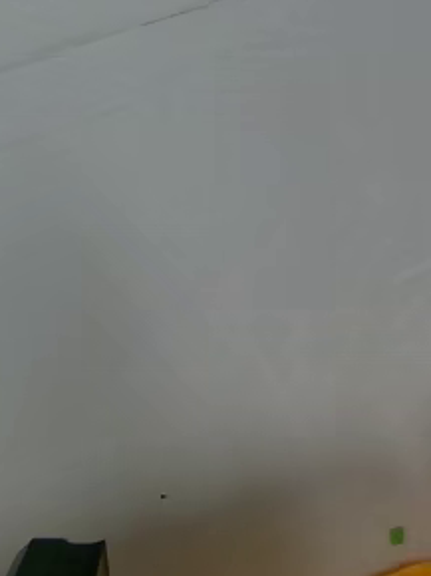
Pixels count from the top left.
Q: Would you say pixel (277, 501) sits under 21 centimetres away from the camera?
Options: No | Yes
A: No
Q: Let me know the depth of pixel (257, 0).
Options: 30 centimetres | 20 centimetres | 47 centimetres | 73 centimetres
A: 20 centimetres
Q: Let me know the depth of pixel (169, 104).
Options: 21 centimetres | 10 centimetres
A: 21 centimetres
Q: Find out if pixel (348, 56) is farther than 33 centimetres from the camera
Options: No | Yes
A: No
